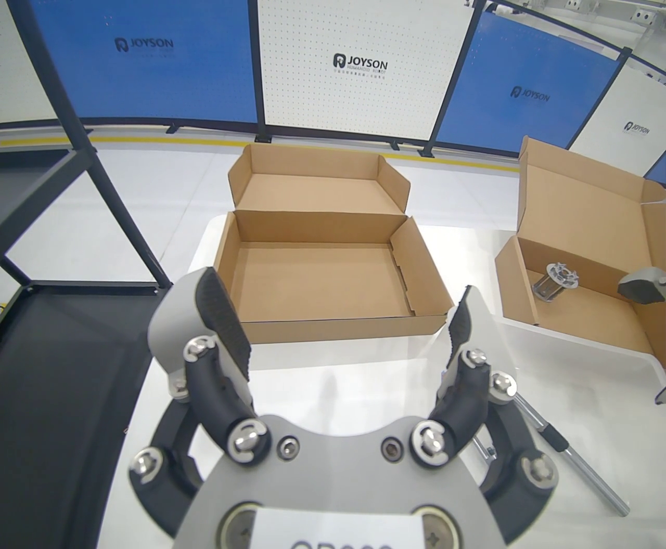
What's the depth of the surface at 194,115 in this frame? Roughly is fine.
1.8 m.
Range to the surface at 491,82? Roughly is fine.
1.8 m.
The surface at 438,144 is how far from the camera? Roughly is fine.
2.1 m.
